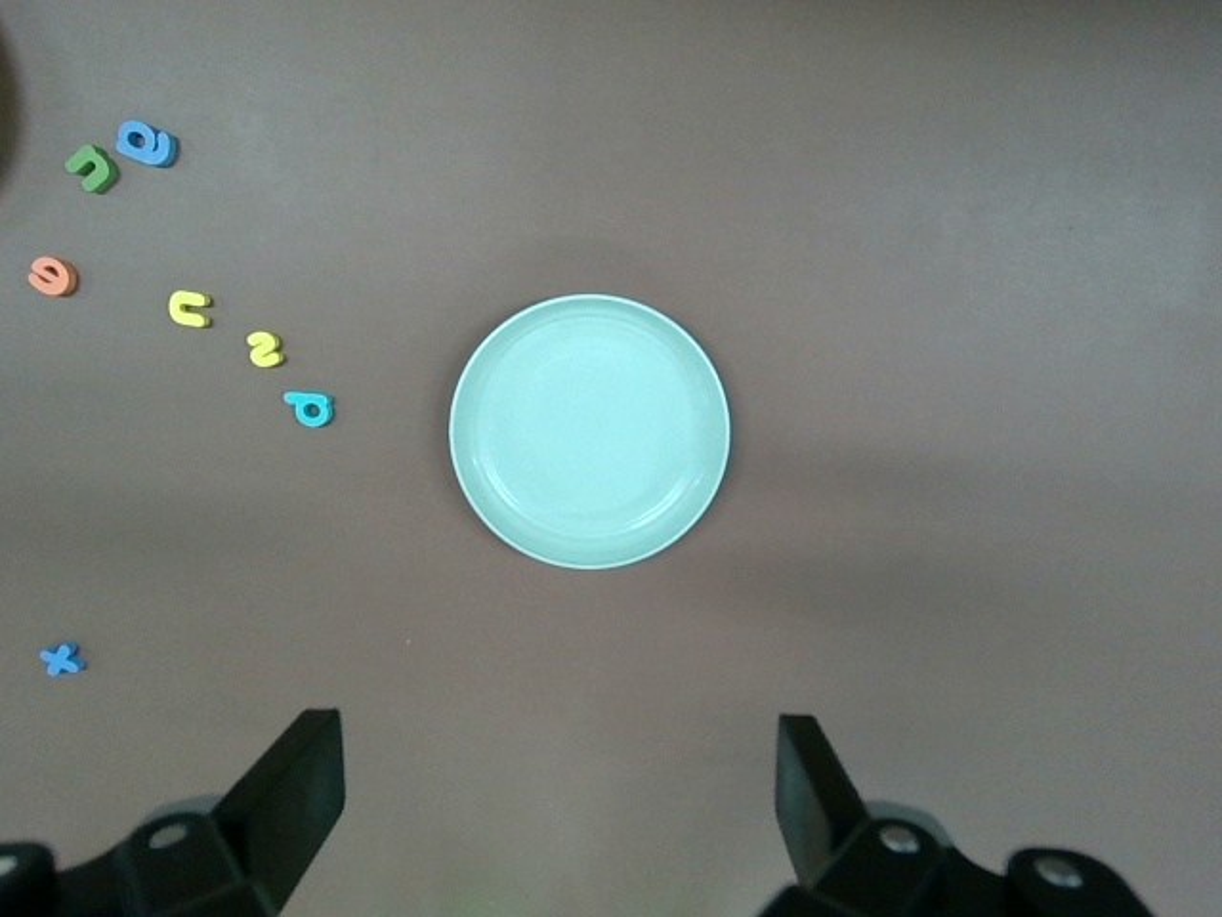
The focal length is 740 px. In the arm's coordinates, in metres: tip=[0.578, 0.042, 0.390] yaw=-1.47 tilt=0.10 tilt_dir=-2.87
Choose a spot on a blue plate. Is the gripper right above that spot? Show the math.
Blue plate: pixel (592, 411)
Going straight down, the gripper lands at: (586, 431)
Error right in the picture ≈ 0.005 m
Error up in the picture ≈ 0.015 m
Picture right, in the arm's axes = (cos(yaw), sin(yaw)) = (cos(-1.47), sin(-1.47)) = (0.101, -0.995)
Picture up, in the arm's axes = (-sin(yaw), cos(yaw)) = (0.995, 0.101)
Move = error right × picture right + error up × picture up = 0.005 × (0.101, -0.995) + 0.015 × (0.995, 0.101) = (0.015, -0.003) m
Goal = tip + move = (0.578, 0.042) + (0.015, -0.003) = (0.593, 0.039) m
Distance to move = √(0.015² + (-0.003)²) = 0.015 m
Lined up (within 0.02 m)? 0.015 < 0.02, so yes
